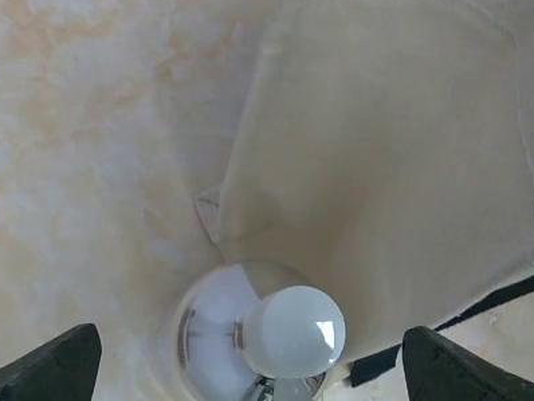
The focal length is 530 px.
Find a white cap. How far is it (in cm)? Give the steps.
Location: (293, 331)
Edges: (243, 331), (345, 331)
Apparent size = 345 − 243 = 102 px
Physical size ≈ 3.5 cm
Distance = focal length × physical size ÷ apparent size = 530 × 3.5 ÷ 102 = 18.2 cm
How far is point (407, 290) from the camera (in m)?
0.191
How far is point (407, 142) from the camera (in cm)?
18.0
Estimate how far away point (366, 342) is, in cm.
22.1
